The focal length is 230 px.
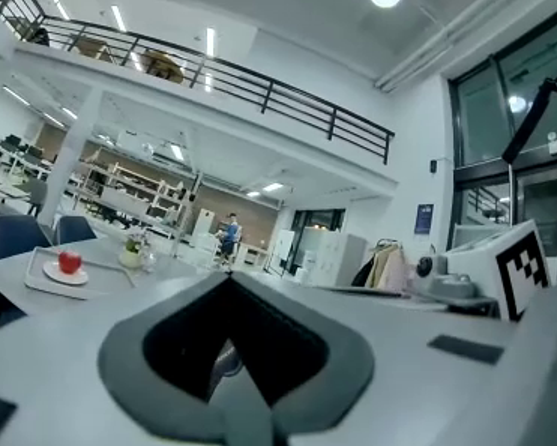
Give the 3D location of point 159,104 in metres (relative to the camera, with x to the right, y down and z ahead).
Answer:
(-1.730, -1.718, 2.720)

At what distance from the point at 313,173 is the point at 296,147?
0.960m

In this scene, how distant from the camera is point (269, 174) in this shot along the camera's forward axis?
5.280 metres

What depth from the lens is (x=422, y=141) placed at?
11.895 ft

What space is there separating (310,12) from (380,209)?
13.280ft

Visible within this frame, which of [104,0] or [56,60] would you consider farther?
[104,0]

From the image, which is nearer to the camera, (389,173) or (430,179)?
(430,179)

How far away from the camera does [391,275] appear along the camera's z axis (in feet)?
10.473

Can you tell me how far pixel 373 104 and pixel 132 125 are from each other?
5579 millimetres

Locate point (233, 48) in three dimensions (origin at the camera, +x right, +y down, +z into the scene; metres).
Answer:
(-0.887, -3.948, 4.117)

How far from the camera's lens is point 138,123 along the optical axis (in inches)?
165.70

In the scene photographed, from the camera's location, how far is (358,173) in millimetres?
3947

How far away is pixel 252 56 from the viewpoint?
11.461 ft

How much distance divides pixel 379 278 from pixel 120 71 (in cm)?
490.7

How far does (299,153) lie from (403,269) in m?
2.292

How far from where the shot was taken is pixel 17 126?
3.260m

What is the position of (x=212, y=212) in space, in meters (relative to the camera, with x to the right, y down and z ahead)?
(-2.097, -0.292, 7.116)

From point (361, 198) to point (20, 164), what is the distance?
9.136 metres

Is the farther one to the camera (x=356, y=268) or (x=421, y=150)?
(x=356, y=268)

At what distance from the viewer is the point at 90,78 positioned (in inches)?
89.88

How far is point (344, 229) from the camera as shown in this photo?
522.9 centimetres
